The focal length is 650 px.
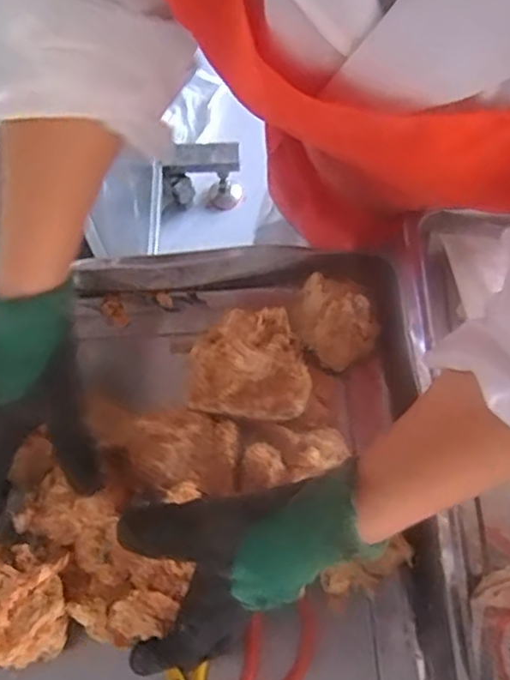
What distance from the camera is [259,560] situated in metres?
0.357

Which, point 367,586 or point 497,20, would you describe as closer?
point 497,20

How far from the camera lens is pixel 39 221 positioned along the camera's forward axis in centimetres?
41.4

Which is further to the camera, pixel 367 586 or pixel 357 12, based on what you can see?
pixel 367 586

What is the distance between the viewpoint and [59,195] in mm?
417

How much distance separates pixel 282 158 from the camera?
717 mm

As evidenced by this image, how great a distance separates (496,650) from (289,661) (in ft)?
0.509

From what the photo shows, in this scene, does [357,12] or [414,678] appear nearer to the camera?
[357,12]

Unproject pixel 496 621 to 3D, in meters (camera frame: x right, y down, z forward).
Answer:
(0.151, 0.175, 0.400)

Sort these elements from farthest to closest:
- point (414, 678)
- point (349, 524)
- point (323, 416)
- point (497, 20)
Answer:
point (323, 416)
point (414, 678)
point (349, 524)
point (497, 20)

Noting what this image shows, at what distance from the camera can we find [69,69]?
1.229 feet

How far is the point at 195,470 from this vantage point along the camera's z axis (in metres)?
0.487

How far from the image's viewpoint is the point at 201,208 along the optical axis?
1570 mm

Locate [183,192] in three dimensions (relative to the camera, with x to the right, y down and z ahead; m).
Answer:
(-0.168, -0.346, 1.549)

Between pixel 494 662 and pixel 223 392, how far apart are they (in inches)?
10.10

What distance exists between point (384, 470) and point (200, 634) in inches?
5.92

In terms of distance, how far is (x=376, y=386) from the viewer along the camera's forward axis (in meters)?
0.530

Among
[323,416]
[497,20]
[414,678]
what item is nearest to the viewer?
[497,20]

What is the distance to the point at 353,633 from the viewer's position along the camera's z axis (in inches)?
18.16

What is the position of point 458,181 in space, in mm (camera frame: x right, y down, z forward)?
(92, -71, 298)

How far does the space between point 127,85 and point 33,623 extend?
13.64 inches

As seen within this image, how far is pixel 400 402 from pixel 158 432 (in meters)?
0.192

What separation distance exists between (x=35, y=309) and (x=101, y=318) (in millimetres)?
154
